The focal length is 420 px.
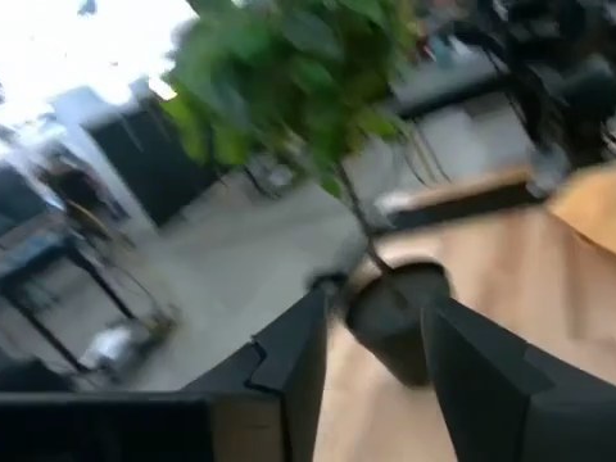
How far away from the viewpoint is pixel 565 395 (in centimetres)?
5.4

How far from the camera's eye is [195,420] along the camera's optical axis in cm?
3.6

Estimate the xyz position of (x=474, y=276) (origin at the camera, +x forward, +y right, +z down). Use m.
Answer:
(0.650, 0.267, 0.073)

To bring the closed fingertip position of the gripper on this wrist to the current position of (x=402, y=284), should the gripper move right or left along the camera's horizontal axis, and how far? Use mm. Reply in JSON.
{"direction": "right", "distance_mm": 116}

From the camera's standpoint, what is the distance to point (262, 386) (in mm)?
59

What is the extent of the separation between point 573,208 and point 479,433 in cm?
63.2

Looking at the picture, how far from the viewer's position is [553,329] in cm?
48.1

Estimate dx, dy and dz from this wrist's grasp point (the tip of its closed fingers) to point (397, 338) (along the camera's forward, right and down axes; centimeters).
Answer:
(38.5, 9.0, 10.9)

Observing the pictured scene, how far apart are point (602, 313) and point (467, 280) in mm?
205

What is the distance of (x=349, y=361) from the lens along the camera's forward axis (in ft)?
2.031

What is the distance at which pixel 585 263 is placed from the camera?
21.64 inches

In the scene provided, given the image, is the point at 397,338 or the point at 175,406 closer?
the point at 175,406

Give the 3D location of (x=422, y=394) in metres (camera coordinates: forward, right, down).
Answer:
(0.495, 0.140, 0.199)

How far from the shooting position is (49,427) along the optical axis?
3.7 centimetres

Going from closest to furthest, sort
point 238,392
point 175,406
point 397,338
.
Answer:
point 175,406
point 238,392
point 397,338

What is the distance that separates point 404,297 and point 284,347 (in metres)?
0.495

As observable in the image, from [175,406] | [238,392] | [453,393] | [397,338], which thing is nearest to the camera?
[175,406]

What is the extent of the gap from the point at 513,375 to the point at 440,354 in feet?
0.093

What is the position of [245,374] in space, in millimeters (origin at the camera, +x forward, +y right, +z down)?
(64, -9, 22)

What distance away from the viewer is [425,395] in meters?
0.491

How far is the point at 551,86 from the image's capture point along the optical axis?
1.307 ft

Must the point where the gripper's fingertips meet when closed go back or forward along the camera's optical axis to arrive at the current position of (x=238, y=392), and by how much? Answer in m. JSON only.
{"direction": "back", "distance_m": 0.050}

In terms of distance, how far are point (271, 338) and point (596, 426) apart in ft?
0.169

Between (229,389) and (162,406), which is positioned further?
(229,389)

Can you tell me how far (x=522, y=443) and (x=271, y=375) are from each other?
3.8 cm

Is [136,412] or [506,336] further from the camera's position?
[506,336]

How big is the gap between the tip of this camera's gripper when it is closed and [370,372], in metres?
0.506
